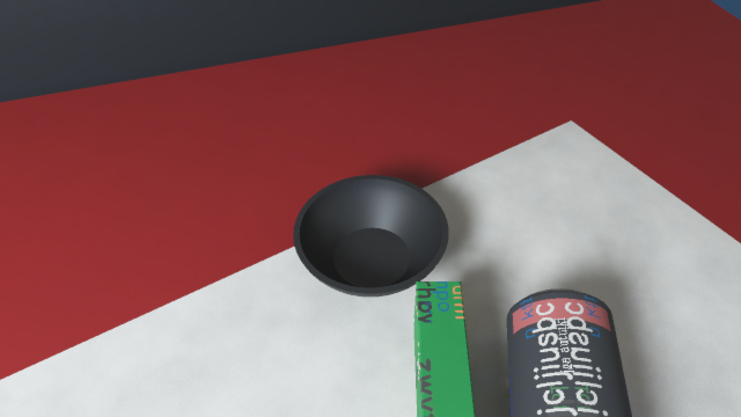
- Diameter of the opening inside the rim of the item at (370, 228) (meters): 0.086
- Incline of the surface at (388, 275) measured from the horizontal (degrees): 0
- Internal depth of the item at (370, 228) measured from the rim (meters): 0.027
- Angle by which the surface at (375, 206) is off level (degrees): 52
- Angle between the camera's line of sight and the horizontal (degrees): 47
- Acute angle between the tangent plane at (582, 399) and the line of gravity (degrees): 88
